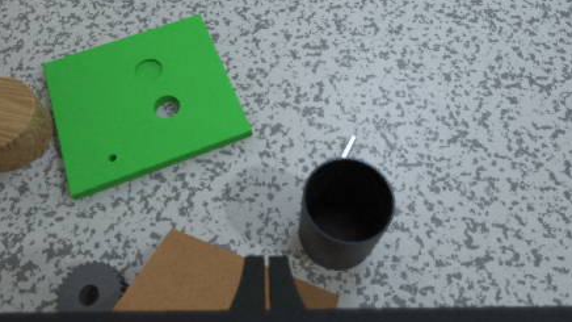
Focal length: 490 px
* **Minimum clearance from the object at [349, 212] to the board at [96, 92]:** 58 millimeters
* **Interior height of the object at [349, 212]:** 52 millimeters
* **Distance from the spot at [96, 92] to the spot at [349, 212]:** 180 millimeters
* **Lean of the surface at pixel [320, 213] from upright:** 90 degrees
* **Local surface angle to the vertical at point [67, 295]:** 90 degrees
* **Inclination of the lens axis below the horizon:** 65 degrees
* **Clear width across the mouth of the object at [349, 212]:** 41 millimeters
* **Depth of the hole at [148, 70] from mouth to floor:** 3 millimeters
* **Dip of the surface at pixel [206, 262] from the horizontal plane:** 29 degrees
